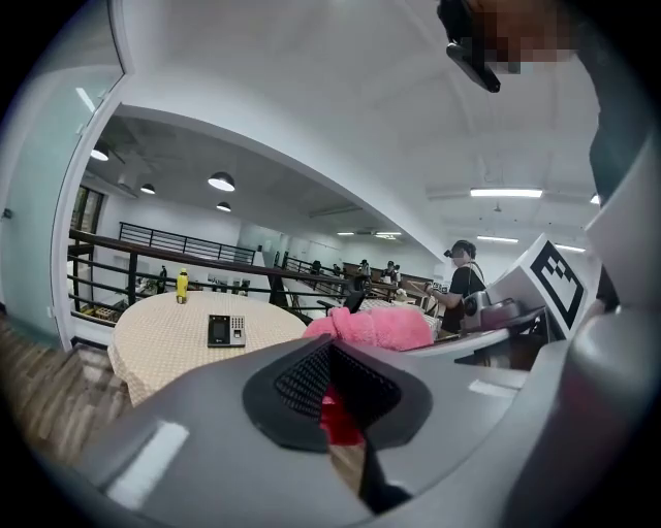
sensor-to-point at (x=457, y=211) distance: 4.47 m.
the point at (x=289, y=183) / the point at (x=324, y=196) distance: 1.50 m.
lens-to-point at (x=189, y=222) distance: 5.19 m.
